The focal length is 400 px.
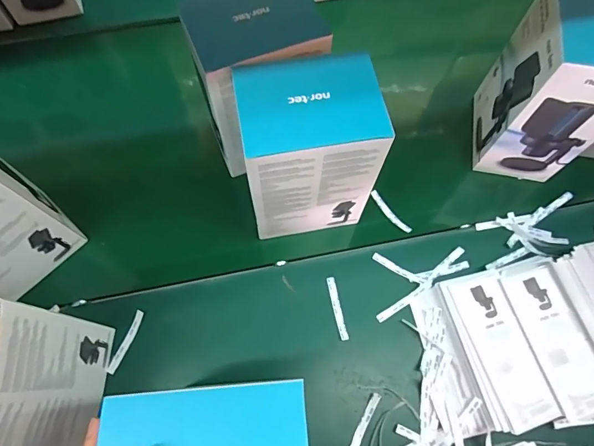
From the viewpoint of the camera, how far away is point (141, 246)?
2.084 feet

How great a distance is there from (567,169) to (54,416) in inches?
29.40

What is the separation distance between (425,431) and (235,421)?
1.031 feet

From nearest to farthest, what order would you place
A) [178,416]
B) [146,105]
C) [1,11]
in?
[178,416]
[1,11]
[146,105]

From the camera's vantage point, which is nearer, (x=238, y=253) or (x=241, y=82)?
(x=241, y=82)

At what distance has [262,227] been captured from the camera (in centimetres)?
55.6

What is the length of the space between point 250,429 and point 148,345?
0.304 m

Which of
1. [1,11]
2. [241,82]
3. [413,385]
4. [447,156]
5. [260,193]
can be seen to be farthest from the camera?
[447,156]

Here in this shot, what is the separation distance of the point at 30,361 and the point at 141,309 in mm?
193

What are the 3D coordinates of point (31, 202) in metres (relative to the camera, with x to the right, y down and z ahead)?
(-0.318, -0.024, 0.481)

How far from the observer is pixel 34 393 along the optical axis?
1.161 feet

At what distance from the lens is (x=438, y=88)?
5.464 ft

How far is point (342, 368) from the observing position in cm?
52.8

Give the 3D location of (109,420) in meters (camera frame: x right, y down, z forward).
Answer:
(-0.133, 0.140, 0.286)

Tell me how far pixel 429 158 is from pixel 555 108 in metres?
0.777

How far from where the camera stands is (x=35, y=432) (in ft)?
1.211

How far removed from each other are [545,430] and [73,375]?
557mm

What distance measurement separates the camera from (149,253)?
644 millimetres

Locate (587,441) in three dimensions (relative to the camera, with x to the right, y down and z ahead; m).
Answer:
(0.359, 0.270, 0.498)

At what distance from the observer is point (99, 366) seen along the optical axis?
0.490 meters

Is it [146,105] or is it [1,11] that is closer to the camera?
[1,11]

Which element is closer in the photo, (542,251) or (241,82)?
(241,82)

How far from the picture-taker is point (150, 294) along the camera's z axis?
1.795ft
